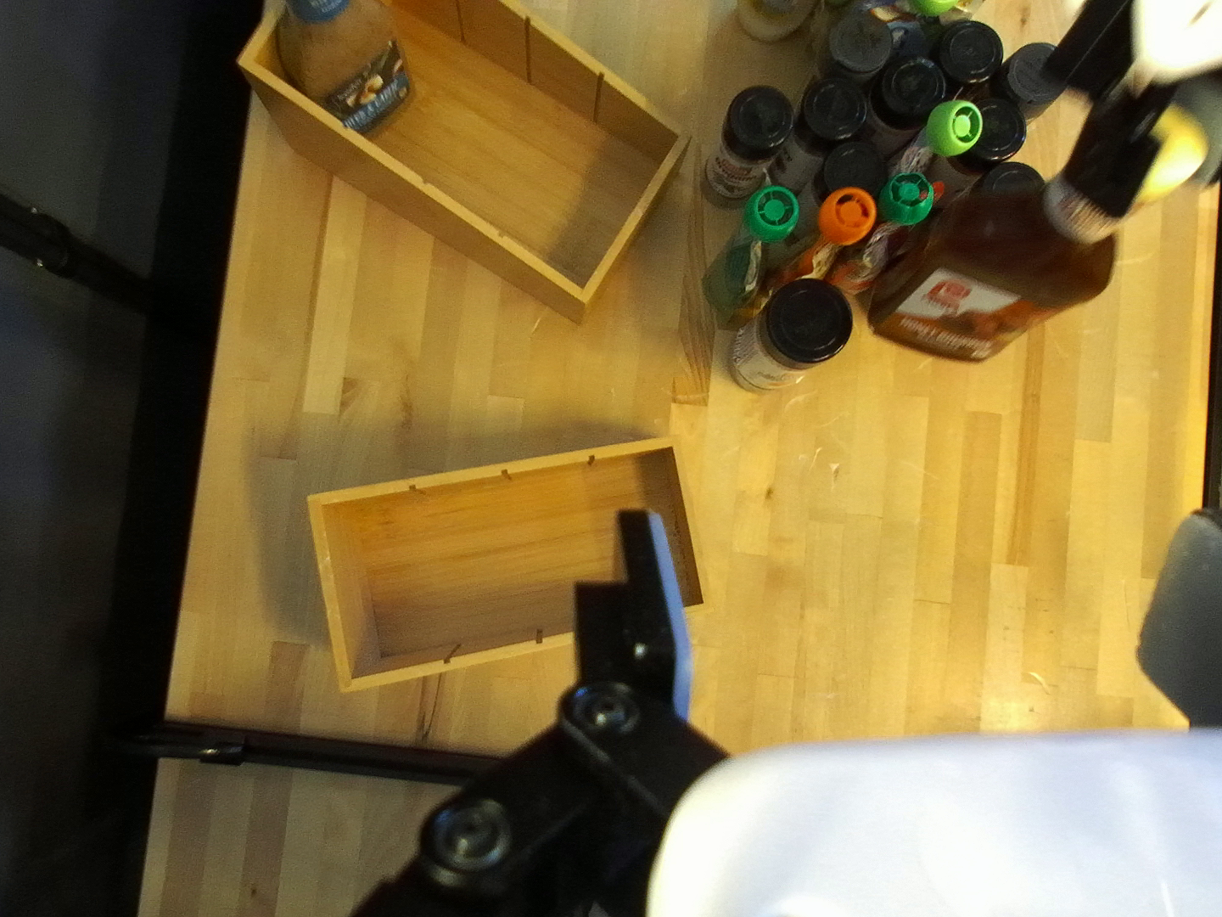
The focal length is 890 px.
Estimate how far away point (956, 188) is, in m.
0.603
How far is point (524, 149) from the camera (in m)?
0.692
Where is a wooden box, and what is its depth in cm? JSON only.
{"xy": [457, 552], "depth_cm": 67.0}
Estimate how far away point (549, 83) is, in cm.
67.7
